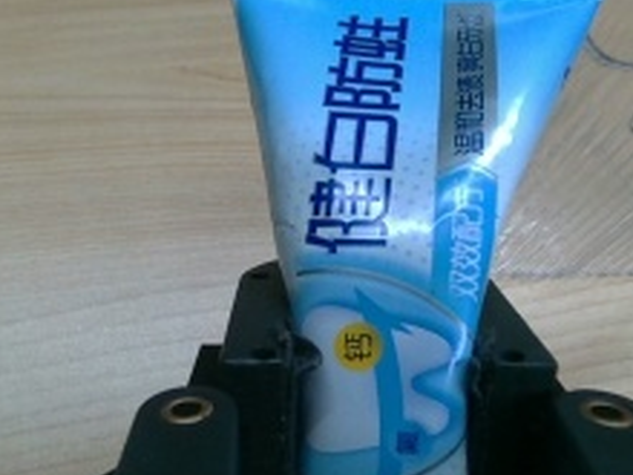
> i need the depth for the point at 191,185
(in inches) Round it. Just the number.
9
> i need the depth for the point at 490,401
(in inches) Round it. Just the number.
3
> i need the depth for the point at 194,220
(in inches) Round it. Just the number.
9
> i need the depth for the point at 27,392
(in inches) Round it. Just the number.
7
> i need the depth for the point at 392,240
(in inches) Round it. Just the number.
3
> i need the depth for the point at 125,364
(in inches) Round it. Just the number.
7
